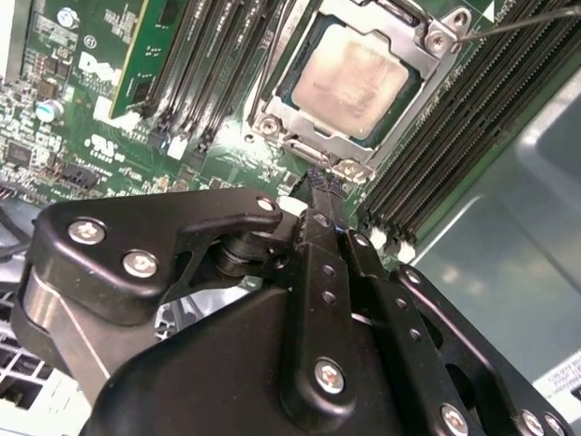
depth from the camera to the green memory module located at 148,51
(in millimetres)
It's roughly 145 millimetres from the lens.
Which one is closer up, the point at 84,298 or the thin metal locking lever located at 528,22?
The point at 84,298 is the nearer one.
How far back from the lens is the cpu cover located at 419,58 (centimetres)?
Close to 16.2 centimetres.
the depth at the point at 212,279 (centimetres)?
The depth is 10.4 centimetres.
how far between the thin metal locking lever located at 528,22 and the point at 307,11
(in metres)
I'd say 0.091 metres.
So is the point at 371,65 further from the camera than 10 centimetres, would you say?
Yes
